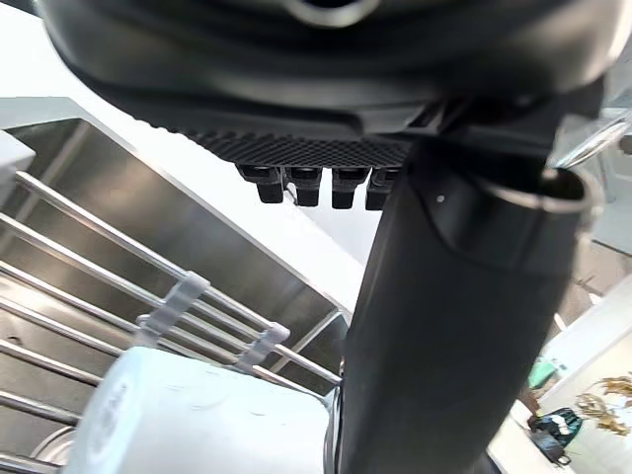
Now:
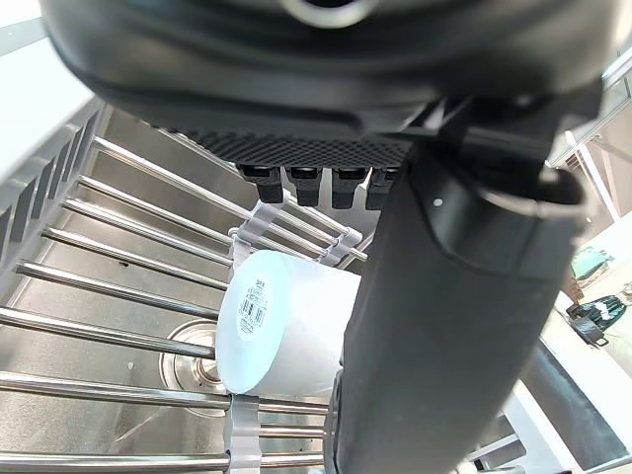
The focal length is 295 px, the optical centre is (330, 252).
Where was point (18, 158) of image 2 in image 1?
out of view
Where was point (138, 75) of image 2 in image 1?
on the gripper
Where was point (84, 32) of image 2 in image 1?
on the gripper
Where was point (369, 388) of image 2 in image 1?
on the gripper
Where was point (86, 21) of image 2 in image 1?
on the gripper
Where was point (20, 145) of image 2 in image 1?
out of view
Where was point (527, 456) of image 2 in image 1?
out of view
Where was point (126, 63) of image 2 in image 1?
on the gripper
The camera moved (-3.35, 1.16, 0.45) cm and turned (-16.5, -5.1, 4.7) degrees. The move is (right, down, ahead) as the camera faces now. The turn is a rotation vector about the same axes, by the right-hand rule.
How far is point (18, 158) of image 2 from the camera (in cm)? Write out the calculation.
In image 1: out of view, so can't triangulate
Depth ≈ 10.7 cm
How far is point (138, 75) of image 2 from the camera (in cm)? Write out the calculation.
In image 1: it moves with the camera, so can't triangulate
Depth ≈ 4.2 cm
